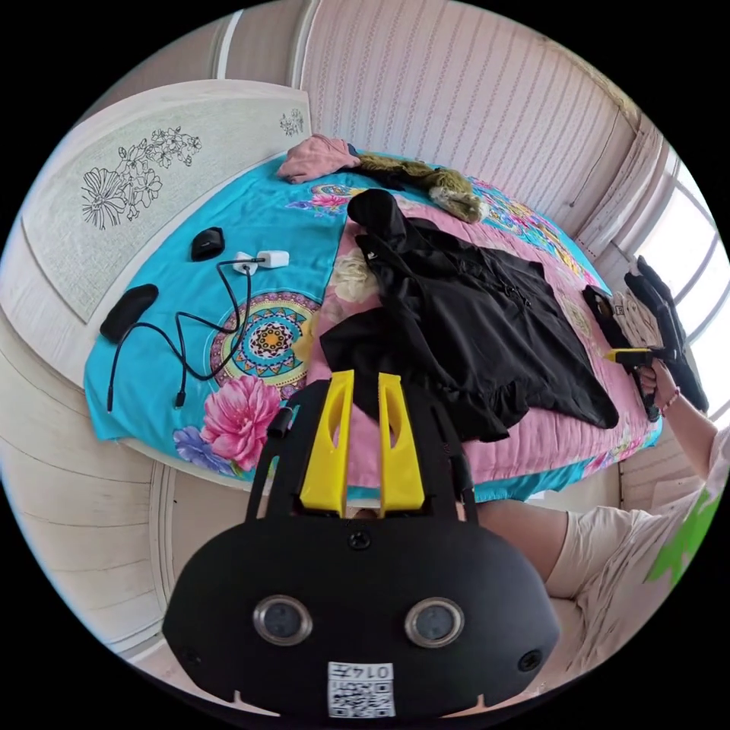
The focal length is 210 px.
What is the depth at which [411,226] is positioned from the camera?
1.279 feet

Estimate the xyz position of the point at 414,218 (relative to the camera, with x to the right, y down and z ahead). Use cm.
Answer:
(12.1, -38.9, 45.2)

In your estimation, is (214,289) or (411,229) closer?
(214,289)

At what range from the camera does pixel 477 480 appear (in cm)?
25.1

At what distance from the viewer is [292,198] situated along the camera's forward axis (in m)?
0.487

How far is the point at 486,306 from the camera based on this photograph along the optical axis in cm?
32.3

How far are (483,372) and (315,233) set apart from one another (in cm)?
43.0

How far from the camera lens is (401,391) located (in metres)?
0.105

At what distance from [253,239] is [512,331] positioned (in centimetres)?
54.3

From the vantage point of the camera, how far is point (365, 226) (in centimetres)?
39.2

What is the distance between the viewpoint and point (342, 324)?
0.836ft

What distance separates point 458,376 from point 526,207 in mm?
1769

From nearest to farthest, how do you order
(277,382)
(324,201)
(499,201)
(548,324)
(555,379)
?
(277,382) → (555,379) → (548,324) → (324,201) → (499,201)

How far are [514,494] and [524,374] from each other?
210mm

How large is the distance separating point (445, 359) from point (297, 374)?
18.6 cm

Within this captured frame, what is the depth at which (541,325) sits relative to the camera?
1.189 feet

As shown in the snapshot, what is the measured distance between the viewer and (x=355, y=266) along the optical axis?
362 mm

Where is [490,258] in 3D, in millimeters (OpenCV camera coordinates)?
(314, -287, 444)

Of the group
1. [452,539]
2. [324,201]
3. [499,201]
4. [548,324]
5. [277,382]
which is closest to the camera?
[452,539]

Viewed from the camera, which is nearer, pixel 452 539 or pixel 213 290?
pixel 452 539

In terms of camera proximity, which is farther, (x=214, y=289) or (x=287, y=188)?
(x=287, y=188)

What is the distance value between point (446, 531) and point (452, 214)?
32.30 inches

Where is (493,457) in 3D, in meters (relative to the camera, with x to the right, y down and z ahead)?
(0.175, 0.117, 0.252)
